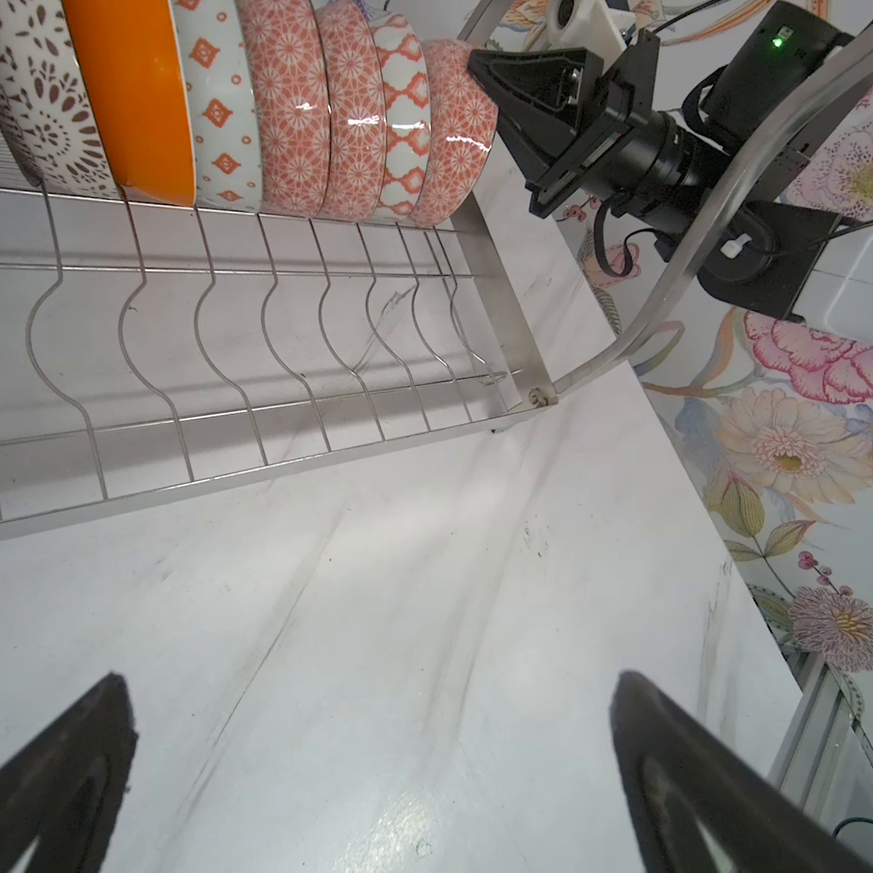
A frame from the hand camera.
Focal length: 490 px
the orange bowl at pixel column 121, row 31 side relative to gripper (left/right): left
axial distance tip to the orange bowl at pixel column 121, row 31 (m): 0.189
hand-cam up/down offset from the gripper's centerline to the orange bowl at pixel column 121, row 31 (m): up 0.133
